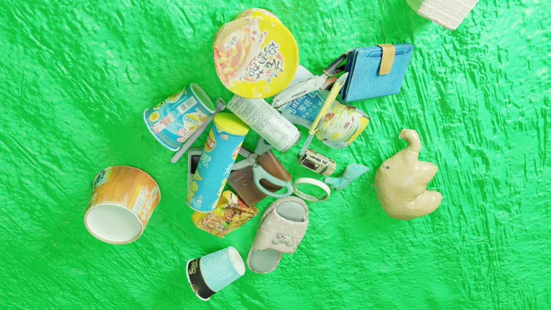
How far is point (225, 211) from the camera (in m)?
0.902
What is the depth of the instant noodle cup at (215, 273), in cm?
100.4
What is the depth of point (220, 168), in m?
0.770
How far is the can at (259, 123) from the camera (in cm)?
76.1
